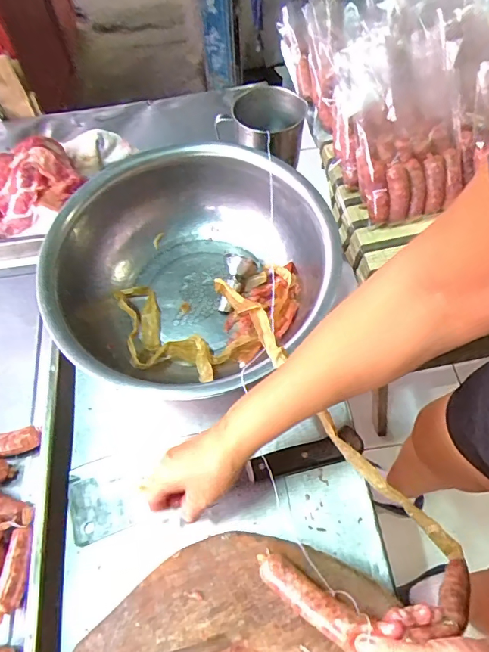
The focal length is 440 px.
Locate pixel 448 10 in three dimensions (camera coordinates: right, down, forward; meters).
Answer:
(0.287, -0.444, 0.625)

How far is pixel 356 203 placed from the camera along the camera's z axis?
662mm

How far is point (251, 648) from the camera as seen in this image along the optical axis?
1.283 feet

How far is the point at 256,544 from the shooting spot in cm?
43.7

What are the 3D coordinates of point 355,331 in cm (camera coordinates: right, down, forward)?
(9.3, 0.5, 37.3)

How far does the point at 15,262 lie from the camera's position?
0.71 m

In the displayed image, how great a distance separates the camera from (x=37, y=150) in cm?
68.9

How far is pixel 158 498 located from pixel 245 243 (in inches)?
15.63

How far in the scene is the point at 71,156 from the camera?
77.5cm

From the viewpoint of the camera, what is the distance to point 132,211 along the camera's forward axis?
0.67m

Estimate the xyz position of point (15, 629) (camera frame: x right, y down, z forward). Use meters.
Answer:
(-0.253, 0.336, 0.490)

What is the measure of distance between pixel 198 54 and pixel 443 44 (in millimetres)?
1788

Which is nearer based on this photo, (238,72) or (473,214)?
(473,214)

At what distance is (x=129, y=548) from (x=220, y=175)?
1.705 ft

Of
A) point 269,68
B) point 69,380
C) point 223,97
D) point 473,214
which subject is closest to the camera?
point 473,214

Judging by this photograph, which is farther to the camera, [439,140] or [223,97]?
[223,97]

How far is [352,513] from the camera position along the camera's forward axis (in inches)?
20.64

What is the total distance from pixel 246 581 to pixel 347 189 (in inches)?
21.00

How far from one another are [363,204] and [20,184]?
52.6 cm

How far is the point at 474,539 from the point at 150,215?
101.3cm

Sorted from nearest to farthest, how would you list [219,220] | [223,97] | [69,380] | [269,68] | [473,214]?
[473,214]
[69,380]
[219,220]
[223,97]
[269,68]

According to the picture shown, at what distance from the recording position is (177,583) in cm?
42.3

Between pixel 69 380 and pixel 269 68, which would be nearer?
pixel 69 380
